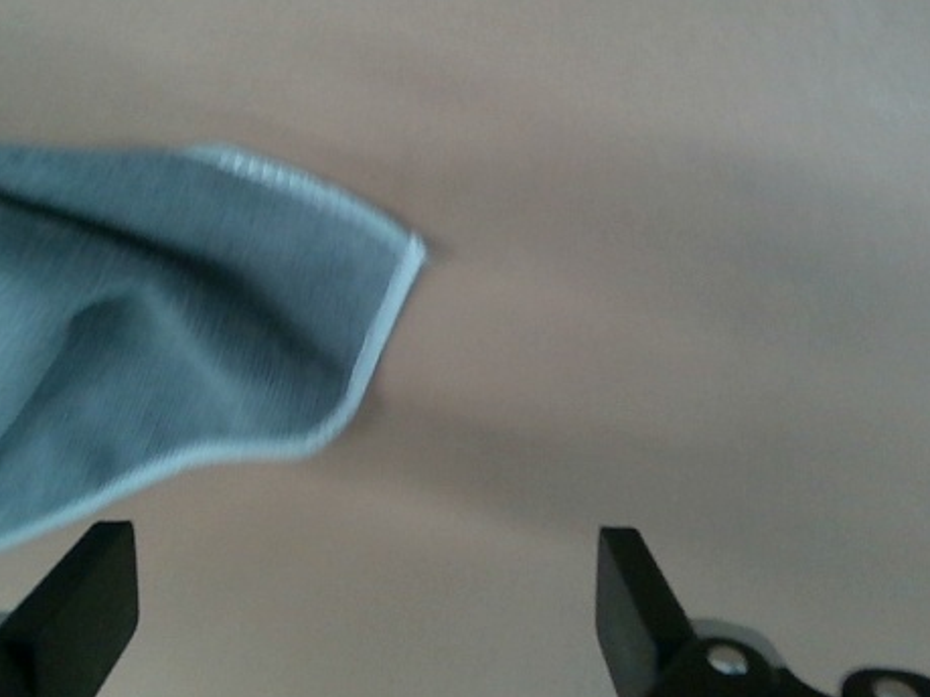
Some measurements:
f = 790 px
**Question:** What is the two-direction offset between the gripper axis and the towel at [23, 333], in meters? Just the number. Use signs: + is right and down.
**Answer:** -0.101, -0.032

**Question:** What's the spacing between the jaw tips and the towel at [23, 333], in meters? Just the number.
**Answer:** 0.121

